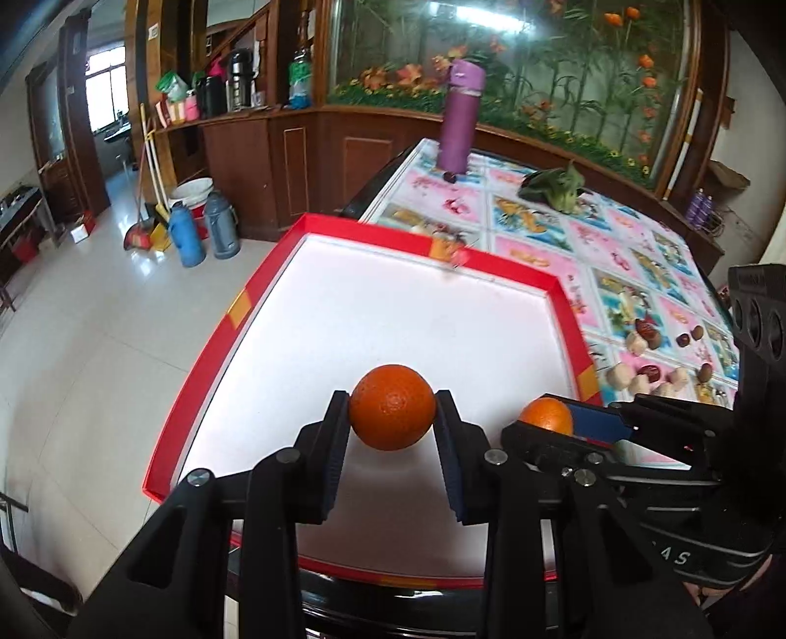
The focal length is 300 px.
Prompt: Any idea how far the purple bottle located at (467,78) is from the orange fruit located at (391,404)?
(A) 53.3 cm
(B) 24.9 cm
Response: A

Prompt: Give your best guess for how wide the orange fruit located at (391,404) is.
(A) 1.1 cm
(B) 1.9 cm
(C) 5.6 cm
(D) 3.3 cm
Response: D

Prompt: The purple bottle located at (467,78) or the orange fruit located at (391,404), farther from camera?
(A) the purple bottle
(B) the orange fruit
Response: A

